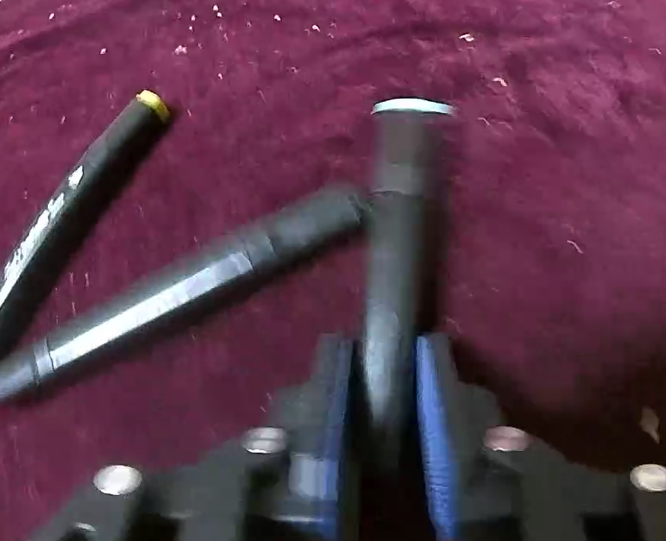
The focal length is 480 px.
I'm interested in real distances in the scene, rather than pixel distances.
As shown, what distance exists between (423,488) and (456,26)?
16.6 cm

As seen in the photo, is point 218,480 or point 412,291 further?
point 412,291

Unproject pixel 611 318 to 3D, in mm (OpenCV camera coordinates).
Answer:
(77, 15, 119)

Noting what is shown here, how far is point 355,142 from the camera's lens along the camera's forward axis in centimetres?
15.5

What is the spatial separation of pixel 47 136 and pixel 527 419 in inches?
8.73

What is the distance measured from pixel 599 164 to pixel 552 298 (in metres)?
0.05

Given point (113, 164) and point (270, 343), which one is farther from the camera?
point (113, 164)

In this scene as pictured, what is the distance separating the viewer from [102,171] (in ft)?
0.52

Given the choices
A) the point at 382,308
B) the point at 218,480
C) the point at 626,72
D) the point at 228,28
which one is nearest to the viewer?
the point at 218,480

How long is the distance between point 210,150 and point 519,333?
11.9 centimetres

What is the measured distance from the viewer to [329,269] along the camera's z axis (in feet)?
0.46

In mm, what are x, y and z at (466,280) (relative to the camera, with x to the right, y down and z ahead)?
(37, 3, 131)

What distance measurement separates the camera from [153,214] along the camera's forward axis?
15.9cm

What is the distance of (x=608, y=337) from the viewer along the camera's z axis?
4.60 inches

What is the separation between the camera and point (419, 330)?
123 mm

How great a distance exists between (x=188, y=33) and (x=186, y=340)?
144mm

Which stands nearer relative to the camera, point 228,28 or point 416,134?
point 416,134

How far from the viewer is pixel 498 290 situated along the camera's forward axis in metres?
0.13

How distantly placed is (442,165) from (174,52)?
0.439 feet

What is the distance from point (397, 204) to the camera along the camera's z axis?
0.432 feet

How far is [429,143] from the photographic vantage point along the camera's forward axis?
0.456ft

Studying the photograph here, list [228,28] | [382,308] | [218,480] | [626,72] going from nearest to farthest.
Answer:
[218,480], [382,308], [626,72], [228,28]

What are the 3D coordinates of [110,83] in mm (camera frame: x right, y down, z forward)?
(-105, -83, 194)
